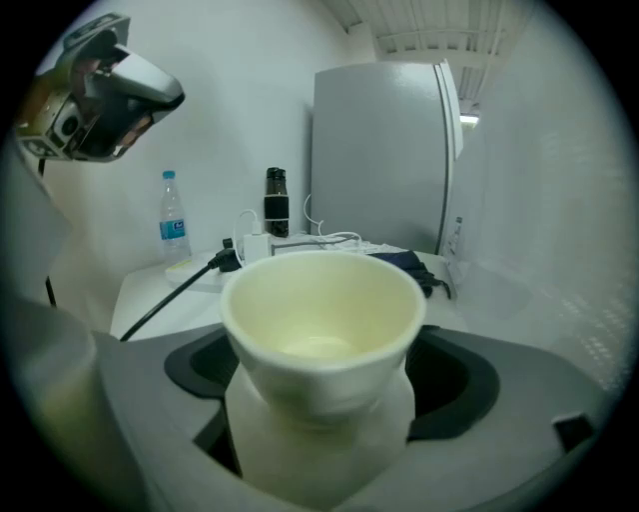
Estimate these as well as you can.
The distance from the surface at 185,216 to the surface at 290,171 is 44.6 centimetres.
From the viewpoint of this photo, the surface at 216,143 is 33.3 centimetres away.
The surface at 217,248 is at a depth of 41.5 centimetres.
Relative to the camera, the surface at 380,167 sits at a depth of 46.7 centimetres.
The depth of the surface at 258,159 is 46.6 centimetres.
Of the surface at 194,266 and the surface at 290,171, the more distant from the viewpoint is the surface at 290,171.
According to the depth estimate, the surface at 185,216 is 32.0 centimetres from the camera.
